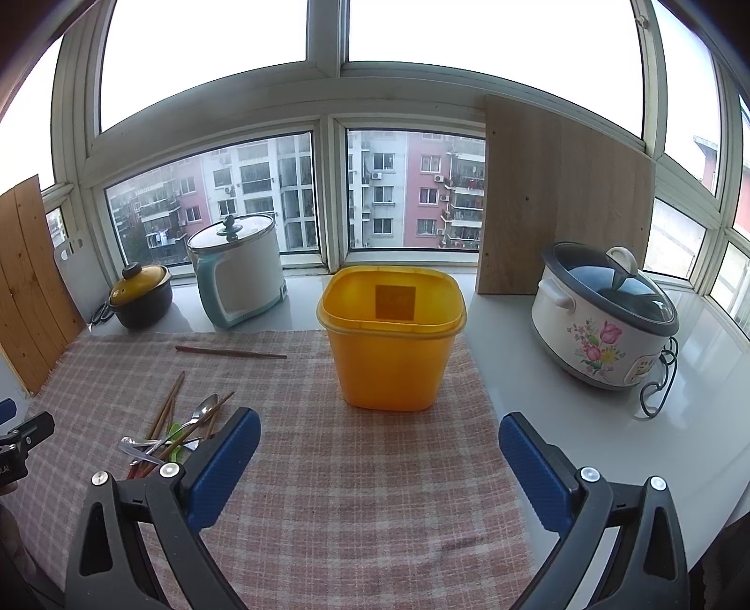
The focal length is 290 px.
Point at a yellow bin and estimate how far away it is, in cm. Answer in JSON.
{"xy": [393, 338], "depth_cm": 25.1}
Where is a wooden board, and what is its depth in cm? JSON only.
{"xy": [563, 207], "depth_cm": 47.6}
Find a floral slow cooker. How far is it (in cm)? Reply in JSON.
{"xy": [605, 324], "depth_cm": 28.9}
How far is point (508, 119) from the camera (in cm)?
39.5
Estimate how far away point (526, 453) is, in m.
0.085
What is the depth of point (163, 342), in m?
0.430
